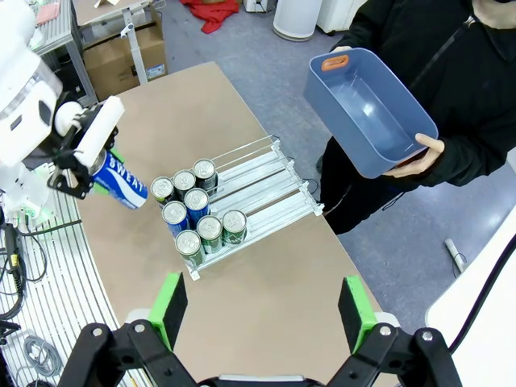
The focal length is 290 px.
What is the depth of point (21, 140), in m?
0.219
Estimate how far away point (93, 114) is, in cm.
26.9
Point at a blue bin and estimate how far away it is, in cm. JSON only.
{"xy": [369, 112], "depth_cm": 64.3}
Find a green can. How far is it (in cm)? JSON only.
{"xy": [234, 221], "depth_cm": 59.3}
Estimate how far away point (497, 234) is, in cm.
81.9
